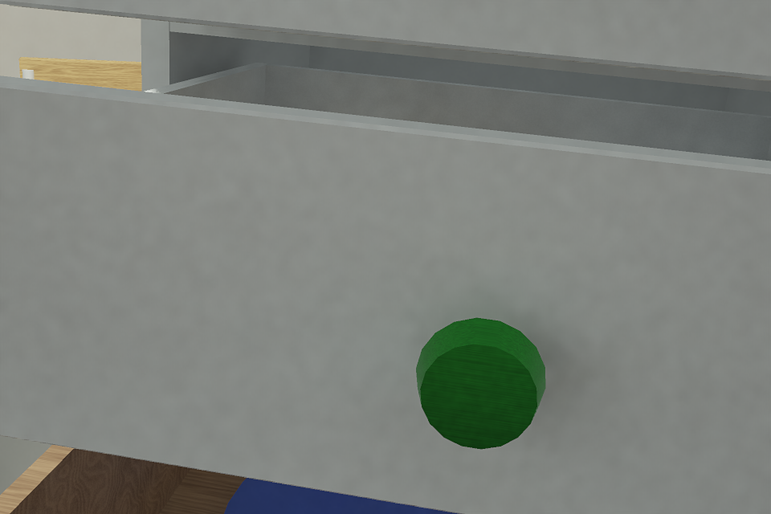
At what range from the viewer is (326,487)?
0.210 m

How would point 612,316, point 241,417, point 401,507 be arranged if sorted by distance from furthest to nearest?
1. point 401,507
2. point 241,417
3. point 612,316

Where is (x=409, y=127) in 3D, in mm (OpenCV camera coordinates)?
(5, -29, 179)

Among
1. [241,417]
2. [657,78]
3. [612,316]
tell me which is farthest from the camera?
[657,78]

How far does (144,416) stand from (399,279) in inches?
3.15

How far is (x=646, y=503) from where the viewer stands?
196mm

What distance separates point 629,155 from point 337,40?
0.197 meters

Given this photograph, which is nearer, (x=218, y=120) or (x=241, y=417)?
(x=218, y=120)

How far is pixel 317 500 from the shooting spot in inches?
14.81

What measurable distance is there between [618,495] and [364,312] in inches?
3.05

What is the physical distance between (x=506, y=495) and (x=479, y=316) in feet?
0.161

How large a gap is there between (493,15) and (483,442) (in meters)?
0.101

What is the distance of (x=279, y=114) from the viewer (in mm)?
182

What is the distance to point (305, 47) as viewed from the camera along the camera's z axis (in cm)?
58.5

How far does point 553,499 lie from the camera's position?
0.200 m

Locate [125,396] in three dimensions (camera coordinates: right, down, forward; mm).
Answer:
(-68, 37, 211)

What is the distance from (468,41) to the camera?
196 millimetres

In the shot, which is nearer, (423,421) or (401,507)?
(423,421)

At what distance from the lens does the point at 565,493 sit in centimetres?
19.9

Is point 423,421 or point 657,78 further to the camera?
point 657,78

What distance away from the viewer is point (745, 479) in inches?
7.50

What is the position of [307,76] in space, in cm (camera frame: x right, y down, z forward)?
(-4.3, -9.9, 43.9)
